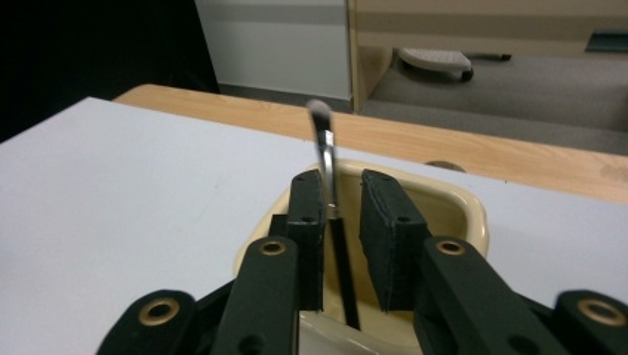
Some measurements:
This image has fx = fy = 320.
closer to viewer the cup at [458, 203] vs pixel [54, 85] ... the cup at [458, 203]
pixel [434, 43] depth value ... 122.4 centimeters
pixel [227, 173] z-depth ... 33.0 centimeters
